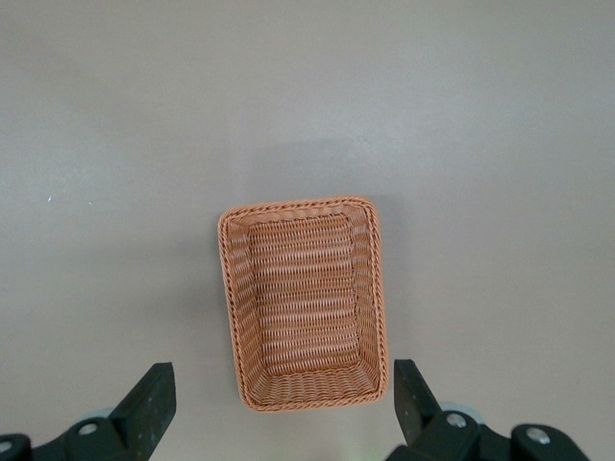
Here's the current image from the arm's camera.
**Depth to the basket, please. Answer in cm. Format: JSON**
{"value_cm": 63.8}

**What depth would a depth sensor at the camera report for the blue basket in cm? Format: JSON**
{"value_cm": null}

